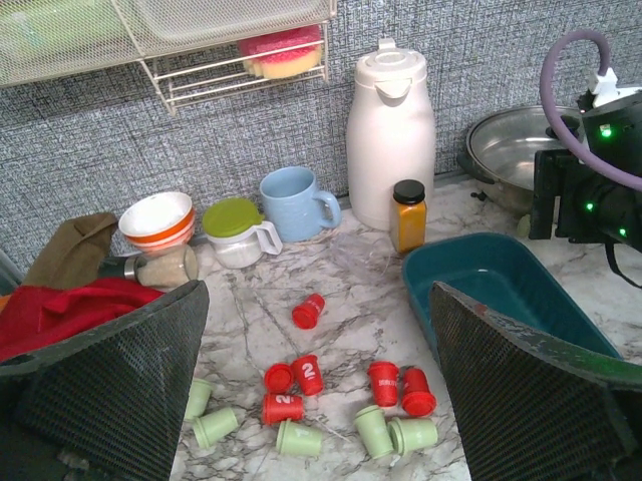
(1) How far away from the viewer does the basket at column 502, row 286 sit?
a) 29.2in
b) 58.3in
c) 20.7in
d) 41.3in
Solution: c
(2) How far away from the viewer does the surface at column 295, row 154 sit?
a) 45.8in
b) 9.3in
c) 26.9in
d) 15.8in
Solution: c
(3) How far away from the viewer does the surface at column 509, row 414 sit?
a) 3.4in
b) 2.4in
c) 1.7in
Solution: a
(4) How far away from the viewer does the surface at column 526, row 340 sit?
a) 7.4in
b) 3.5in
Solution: b
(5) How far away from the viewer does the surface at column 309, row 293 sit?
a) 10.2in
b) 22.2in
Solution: b
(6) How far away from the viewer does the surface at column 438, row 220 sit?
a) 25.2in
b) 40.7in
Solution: a
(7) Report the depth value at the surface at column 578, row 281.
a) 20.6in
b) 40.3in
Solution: a
